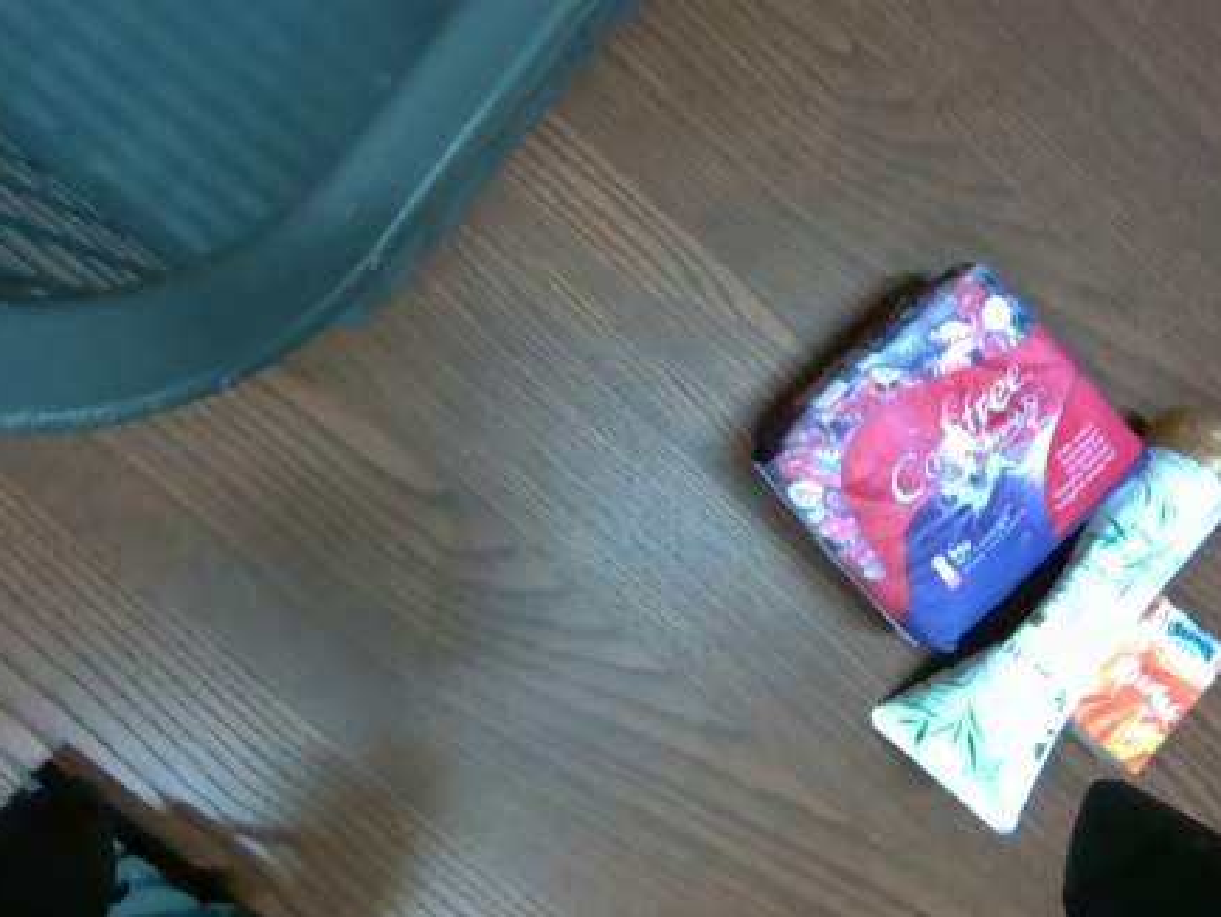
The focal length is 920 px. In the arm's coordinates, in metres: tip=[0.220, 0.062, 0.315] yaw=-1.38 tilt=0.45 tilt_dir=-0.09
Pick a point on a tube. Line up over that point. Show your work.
Tube: at (974, 721)
Where the gripper would land: (478, 561)
Error right in the picture ≈ 0.218 m
Error up in the picture ≈ -0.067 m
Picture right, in the arm's axes = (cos(yaw), sin(yaw)) = (cos(-1.38), sin(-1.38)) = (0.190, -0.982)
Picture up, in the arm's axes = (-sin(yaw), cos(yaw)) = (0.982, 0.190)
Move = error right × picture right + error up × picture up = 0.218 × (0.190, -0.982) + (-0.067) × (0.982, 0.190) = (-0.024, -0.227) m
Target = tip + move = (0.220, 0.062) + (-0.024, -0.227) = (0.196, -0.165) m
Distance to move = √((-0.024)² + (-0.227)²) = 0.228 m
Lined up already (within 0.02 m)? 0.228 ≥ 0.02, so no
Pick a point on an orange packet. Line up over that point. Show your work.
Orange packet: at (1168, 662)
Where the gripper would land: (478, 561)
Error right in the picture ≈ 0.322 m
Error up in the picture ≈ -0.044 m
Picture right, in the arm's axes = (cos(yaw), sin(yaw)) = (cos(-1.38), sin(-1.38)) = (0.190, -0.982)
Picture up, in the arm's axes = (-sin(yaw), cos(yaw)) = (0.982, 0.190)
Move = error right × picture right + error up × picture up = 0.322 × (0.190, -0.982) + (-0.044) × (0.982, 0.190) = (0.018, -0.325) m
Target = tip + move = (0.220, 0.062) + (0.018, -0.325) = (0.238, -0.263) m
Distance to move = √(0.018² + (-0.325)²) = 0.325 m
Lined up already (within 0.02 m)? 0.325 ≥ 0.02, so no
